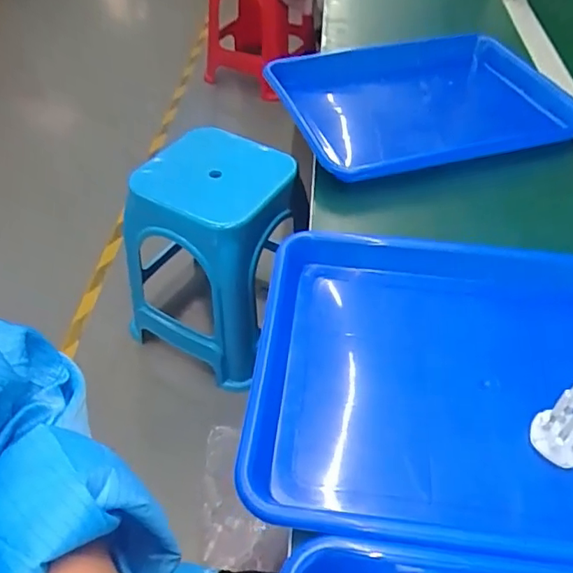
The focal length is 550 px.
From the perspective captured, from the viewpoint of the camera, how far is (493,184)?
593 mm

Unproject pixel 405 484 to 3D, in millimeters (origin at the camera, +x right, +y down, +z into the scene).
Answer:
(76, 127, 351)

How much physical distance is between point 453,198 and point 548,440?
0.301 metres

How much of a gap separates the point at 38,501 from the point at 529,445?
30.2 centimetres

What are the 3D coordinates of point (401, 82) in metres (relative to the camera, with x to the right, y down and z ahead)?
(0.157, -0.279, 0.749)

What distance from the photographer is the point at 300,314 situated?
449mm

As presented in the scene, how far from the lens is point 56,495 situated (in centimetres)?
25.0

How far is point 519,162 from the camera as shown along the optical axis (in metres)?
0.604

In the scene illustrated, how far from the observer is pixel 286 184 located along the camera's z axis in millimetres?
1116

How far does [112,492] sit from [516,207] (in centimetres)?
50.1

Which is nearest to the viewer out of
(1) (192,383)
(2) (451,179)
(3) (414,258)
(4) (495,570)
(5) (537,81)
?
(4) (495,570)

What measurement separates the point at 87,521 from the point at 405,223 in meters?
0.428

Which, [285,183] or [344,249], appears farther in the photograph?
[285,183]

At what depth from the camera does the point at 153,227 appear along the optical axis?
1104 millimetres

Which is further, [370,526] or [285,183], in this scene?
[285,183]

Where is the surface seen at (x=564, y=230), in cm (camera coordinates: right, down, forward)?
(30.2, -6.1, 59.5)

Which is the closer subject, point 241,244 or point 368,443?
point 368,443

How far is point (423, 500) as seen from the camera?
344 mm

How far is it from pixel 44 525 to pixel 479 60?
2.541ft

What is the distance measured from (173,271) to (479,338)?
120.9 cm

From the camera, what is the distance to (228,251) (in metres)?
1.036

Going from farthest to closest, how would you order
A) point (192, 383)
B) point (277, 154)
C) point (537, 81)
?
1. point (192, 383)
2. point (277, 154)
3. point (537, 81)

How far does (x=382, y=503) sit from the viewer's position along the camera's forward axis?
34.1cm
